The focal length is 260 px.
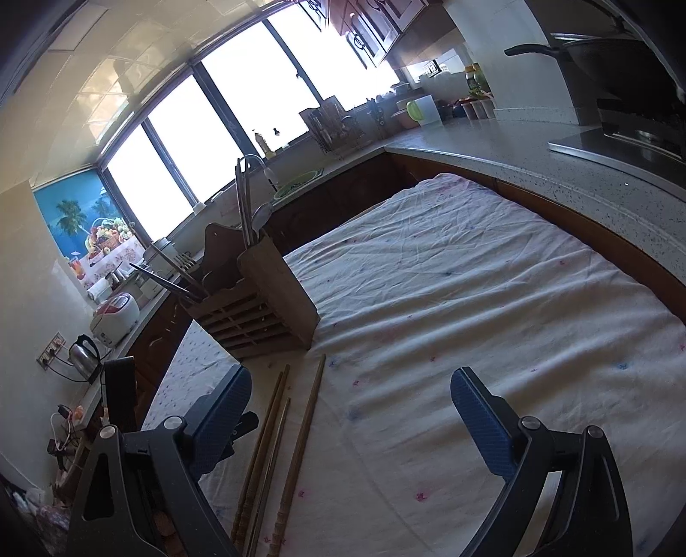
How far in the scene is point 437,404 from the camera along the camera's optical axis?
18.0 centimetres

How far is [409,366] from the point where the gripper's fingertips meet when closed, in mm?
110

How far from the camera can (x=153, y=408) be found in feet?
1.284

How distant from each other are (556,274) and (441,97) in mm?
1611

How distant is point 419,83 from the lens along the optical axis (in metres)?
1.348

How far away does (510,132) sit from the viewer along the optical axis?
447mm

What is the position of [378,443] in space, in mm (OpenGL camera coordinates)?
(23, -114, -178)

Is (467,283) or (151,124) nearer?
(467,283)

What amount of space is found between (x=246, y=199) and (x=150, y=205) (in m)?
2.407

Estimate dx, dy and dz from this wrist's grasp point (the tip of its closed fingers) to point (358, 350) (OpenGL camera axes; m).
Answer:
(0.009, -0.022, -0.141)

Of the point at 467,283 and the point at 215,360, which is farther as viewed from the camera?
the point at 215,360

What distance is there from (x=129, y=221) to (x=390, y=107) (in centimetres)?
242.0

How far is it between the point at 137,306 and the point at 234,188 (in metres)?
1.060

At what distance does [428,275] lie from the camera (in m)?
0.306

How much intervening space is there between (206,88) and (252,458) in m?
2.353

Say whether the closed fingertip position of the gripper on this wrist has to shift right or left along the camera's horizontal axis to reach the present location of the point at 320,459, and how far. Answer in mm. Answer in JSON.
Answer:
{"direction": "left", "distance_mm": 25}

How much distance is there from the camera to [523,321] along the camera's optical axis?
0.616ft

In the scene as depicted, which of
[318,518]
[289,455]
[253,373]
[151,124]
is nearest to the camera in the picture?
[318,518]

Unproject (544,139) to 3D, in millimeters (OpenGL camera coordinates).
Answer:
(370, 292, -330)

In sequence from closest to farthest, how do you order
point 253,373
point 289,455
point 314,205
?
1. point 289,455
2. point 253,373
3. point 314,205

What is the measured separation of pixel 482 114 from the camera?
71.3 cm

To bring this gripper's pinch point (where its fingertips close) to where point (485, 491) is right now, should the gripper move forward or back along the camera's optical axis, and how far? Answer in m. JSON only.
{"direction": "back", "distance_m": 0.018}

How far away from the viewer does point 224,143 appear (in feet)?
5.453

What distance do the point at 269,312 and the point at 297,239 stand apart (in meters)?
1.157

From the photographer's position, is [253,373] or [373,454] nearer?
[373,454]

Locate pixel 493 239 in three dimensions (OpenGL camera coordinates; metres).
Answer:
(0.181, 0.069, -0.291)

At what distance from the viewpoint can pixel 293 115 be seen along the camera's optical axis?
5.252 feet
